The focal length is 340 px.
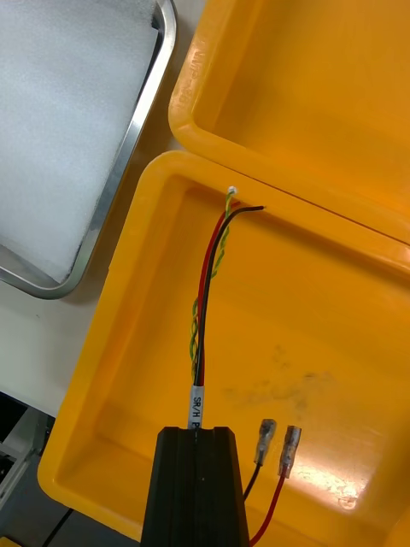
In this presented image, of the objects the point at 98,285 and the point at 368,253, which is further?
the point at 98,285

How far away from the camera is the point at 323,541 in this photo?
0.331 m

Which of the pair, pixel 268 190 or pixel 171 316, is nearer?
pixel 268 190

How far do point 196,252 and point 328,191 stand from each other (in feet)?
0.398

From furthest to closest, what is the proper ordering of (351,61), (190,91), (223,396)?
1. (223,396)
2. (351,61)
3. (190,91)

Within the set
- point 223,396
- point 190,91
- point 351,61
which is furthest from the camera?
point 223,396

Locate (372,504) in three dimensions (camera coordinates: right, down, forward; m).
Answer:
(0.166, 0.219, 0.316)

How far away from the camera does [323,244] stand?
274mm

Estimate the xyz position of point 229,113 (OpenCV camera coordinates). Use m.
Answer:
(0.025, -0.125, 0.263)

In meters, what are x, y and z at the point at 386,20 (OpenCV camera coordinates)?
(0.134, -0.179, 0.237)

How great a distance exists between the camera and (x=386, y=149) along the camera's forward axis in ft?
0.829

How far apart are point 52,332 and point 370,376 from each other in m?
0.299

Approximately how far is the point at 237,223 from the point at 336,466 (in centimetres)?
24.4

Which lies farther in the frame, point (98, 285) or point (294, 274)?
point (98, 285)

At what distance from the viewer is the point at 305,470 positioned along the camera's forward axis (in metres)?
0.318

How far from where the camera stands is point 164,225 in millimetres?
277

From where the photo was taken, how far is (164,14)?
8.89 inches

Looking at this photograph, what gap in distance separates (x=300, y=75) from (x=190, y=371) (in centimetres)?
26.3

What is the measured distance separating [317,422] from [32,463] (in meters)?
0.595

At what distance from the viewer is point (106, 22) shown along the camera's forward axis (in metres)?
0.258

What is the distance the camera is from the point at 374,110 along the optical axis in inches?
9.80

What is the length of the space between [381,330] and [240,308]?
0.391ft

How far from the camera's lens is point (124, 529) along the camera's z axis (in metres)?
0.280
